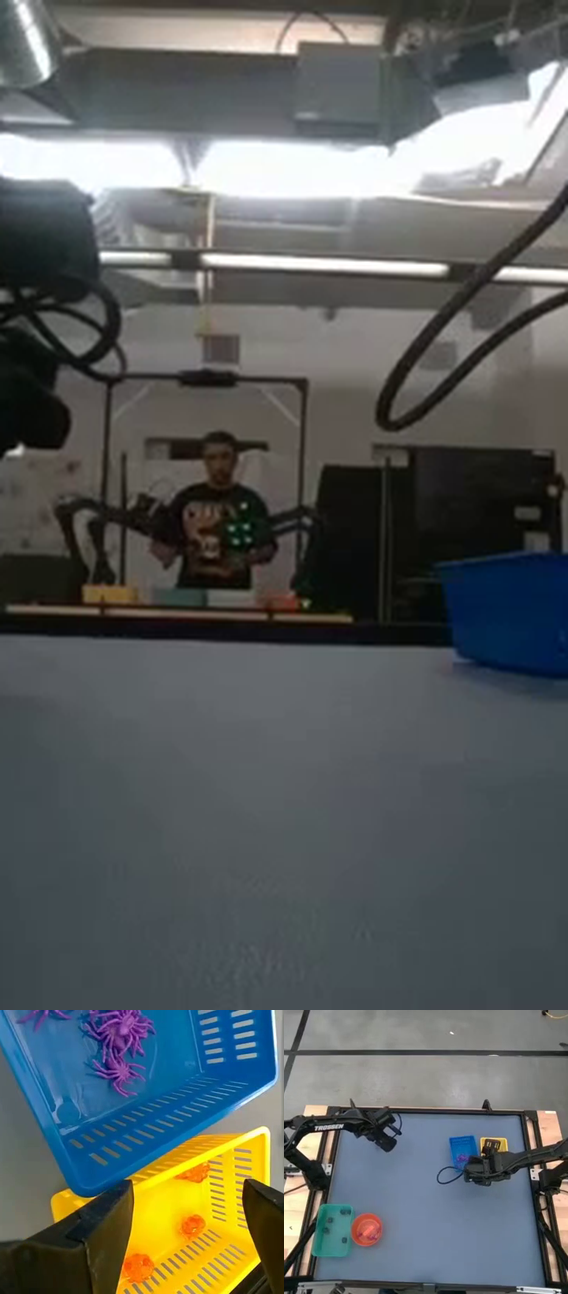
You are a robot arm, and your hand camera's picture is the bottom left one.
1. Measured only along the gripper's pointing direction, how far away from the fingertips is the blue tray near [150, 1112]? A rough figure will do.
2in
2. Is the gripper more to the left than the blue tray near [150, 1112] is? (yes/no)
no
